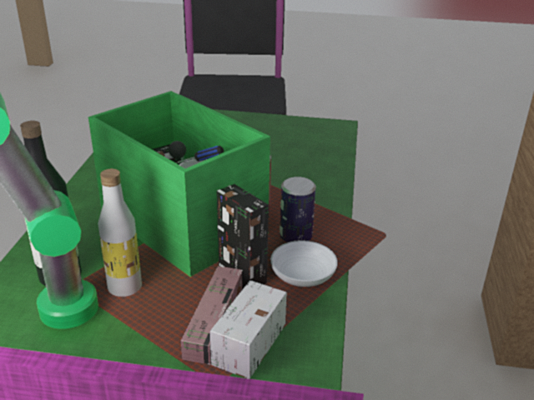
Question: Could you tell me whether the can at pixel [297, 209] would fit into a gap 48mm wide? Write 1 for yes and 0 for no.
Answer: 0

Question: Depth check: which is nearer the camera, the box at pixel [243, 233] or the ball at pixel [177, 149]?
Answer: box

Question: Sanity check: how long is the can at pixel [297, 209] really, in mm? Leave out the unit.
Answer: 126

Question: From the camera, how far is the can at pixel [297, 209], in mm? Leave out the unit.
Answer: 1183

